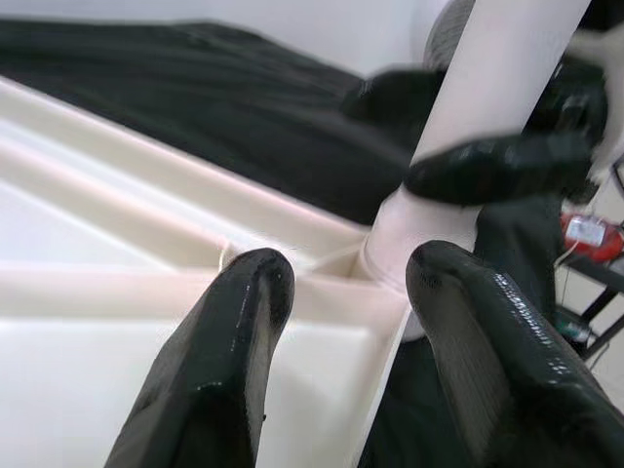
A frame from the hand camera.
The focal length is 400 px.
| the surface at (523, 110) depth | 15cm |
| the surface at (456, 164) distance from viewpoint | 15cm |
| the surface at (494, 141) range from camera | 14cm |
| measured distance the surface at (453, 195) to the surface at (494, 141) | 3cm |
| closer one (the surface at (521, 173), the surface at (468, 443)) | the surface at (468, 443) |
